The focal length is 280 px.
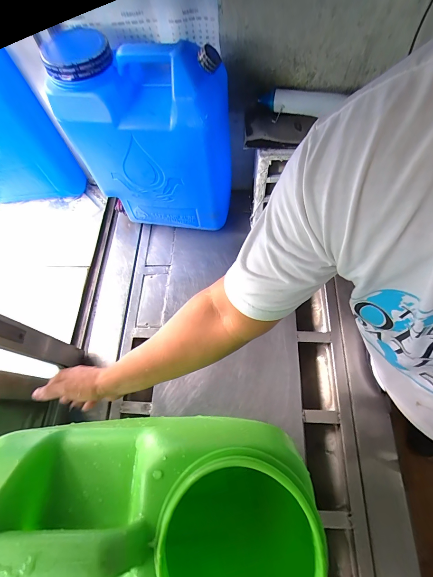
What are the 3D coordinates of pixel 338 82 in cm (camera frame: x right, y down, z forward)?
(26.2, -44.4, 60.8)

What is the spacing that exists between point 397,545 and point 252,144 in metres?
0.832

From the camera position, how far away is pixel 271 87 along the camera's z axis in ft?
1.975

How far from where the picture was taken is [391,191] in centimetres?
19.5

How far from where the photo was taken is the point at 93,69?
19.94 inches

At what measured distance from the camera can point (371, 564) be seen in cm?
50.9

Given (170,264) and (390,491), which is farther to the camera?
(170,264)

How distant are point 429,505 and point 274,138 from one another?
1.484 meters

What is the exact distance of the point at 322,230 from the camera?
24.0 cm

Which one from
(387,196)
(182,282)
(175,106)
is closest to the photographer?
(387,196)

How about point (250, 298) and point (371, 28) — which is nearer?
point (250, 298)

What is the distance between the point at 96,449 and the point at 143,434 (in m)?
0.048

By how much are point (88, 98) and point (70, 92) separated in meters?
0.039

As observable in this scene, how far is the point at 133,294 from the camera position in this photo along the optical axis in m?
0.778

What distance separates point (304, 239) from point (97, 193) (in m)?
0.878

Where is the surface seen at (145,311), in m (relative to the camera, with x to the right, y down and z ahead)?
(-0.190, 0.061, 0.750)

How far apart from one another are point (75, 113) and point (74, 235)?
1.329 feet

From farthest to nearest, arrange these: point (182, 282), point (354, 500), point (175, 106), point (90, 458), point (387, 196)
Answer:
point (182, 282)
point (354, 500)
point (175, 106)
point (90, 458)
point (387, 196)

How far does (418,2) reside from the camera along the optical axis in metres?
0.481

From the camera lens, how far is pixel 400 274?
23.8 cm

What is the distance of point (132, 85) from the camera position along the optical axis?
521 millimetres

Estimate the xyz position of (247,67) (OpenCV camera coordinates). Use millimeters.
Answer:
(65, -466, 593)
